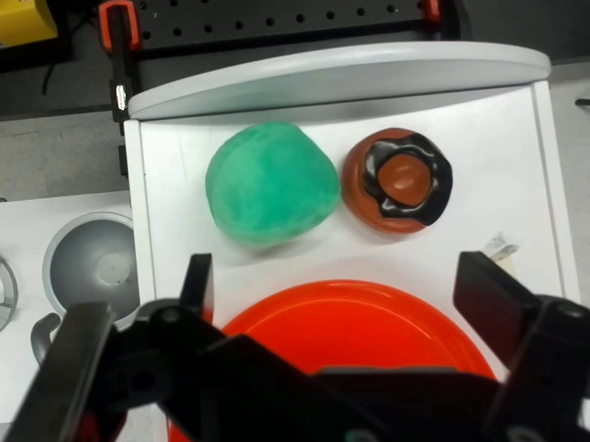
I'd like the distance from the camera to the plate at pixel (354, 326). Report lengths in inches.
Depth: 10.1 inches.
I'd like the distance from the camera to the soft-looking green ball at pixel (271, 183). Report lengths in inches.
Depth: 8.2 inches.
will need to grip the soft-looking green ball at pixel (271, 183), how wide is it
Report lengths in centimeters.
6.3 centimeters wide.
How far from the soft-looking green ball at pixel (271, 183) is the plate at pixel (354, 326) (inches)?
The distance is about 4.1 inches.
